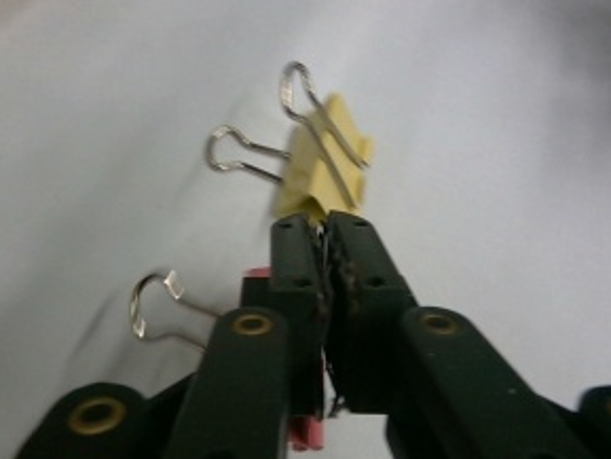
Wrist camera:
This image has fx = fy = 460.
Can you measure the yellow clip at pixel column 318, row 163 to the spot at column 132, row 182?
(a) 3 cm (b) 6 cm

b

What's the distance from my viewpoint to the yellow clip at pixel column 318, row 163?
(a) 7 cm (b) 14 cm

b

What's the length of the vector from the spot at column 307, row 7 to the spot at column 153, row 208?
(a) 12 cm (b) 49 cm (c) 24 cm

a

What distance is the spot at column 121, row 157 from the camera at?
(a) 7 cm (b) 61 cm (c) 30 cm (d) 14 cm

d

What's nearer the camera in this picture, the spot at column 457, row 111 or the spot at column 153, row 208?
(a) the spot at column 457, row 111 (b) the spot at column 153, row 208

b

